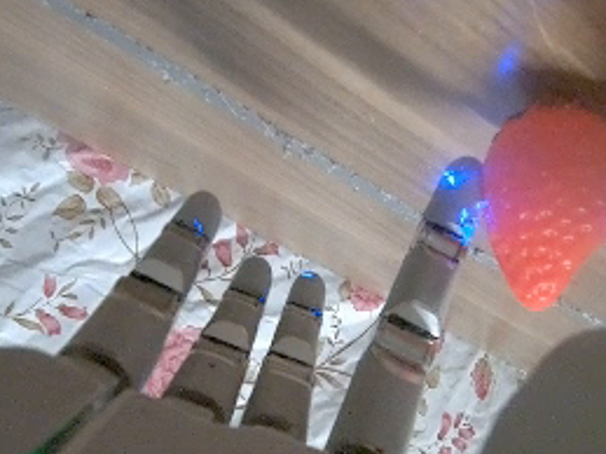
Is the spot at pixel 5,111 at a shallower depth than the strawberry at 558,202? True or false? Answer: false
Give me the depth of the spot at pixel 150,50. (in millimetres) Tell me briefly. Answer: The spot at pixel 150,50 lies at roughly 233 mm from the camera.
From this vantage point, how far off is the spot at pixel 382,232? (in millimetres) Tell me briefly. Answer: Along the camera's viewing axis, the spot at pixel 382,232 is 334 mm out.
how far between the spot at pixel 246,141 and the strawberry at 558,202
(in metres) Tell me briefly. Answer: The distance from the spot at pixel 246,141 to the strawberry at 558,202 is 0.188 m.
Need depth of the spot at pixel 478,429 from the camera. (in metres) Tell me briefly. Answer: The distance from the camera to the spot at pixel 478,429 is 0.584 m.
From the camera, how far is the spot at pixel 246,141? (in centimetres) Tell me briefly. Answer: In this image, the depth of the spot at pixel 246,141 is roughly 28.6 cm.
